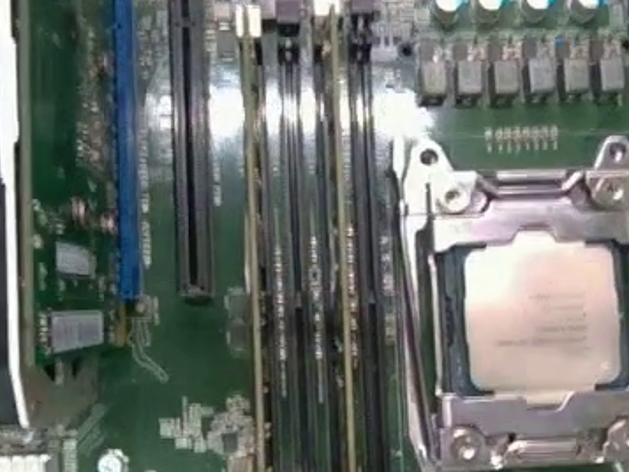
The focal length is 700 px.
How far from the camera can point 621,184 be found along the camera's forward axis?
198 millimetres

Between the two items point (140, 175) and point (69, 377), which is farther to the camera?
point (140, 175)

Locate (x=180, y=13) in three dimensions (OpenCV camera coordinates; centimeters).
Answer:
(-3.8, -6.3, 20.0)

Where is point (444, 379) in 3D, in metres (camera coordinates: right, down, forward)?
(0.036, 0.040, 0.192)

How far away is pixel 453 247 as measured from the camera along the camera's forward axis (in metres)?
0.195

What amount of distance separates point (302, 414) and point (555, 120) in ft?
0.370

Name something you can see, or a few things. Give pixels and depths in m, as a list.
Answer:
- socket (541, 305): 0.192 m
- white latches (326, 2): 0.188 m
- thin pale-edged strip (342, 282): 0.197 m

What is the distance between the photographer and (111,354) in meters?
0.195

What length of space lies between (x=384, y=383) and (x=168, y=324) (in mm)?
63

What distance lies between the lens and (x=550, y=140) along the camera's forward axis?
0.204 metres

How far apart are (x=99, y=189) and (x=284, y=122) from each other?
0.186 ft

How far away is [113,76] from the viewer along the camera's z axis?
0.623ft

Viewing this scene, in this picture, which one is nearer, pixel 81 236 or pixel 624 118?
pixel 81 236

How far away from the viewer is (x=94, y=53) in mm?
174

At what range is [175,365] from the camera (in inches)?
7.69

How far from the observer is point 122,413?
0.194 m

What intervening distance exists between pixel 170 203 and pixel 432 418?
0.096 m
